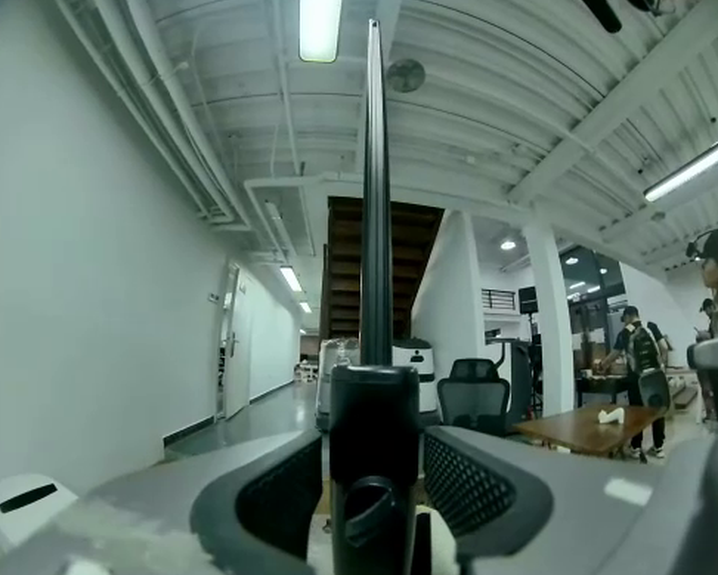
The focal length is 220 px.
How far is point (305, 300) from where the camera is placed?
4.159m

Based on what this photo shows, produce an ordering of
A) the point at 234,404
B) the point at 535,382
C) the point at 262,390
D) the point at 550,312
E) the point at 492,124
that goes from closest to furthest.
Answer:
the point at 492,124
the point at 550,312
the point at 535,382
the point at 234,404
the point at 262,390

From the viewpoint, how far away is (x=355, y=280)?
3105 mm

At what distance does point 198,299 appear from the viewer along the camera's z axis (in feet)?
7.006

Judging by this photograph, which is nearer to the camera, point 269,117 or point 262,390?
point 269,117

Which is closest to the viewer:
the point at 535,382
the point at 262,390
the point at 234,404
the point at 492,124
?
the point at 492,124

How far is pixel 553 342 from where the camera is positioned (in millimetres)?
1684

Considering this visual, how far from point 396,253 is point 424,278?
0.563 metres

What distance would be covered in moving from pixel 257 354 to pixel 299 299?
1275 mm

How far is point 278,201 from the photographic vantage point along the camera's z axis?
2270mm

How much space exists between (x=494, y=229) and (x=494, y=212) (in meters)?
0.881

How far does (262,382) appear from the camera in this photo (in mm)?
3634

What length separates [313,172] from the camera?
2092 mm

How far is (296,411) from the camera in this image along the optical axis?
9.222 feet

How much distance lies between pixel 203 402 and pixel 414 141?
10.956 feet

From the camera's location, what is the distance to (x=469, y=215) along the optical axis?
2.190m

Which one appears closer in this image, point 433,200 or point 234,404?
point 433,200

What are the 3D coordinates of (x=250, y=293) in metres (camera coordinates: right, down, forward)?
(-1.736, 0.072, 3.376)

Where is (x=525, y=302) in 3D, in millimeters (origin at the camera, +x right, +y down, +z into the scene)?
(2110, 146, 2443)

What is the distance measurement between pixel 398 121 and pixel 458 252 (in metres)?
1.347

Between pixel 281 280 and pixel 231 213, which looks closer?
pixel 231 213

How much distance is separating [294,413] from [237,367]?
1.035 metres

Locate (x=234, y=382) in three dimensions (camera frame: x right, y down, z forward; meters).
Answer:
(-1.717, 1.259, 2.647)
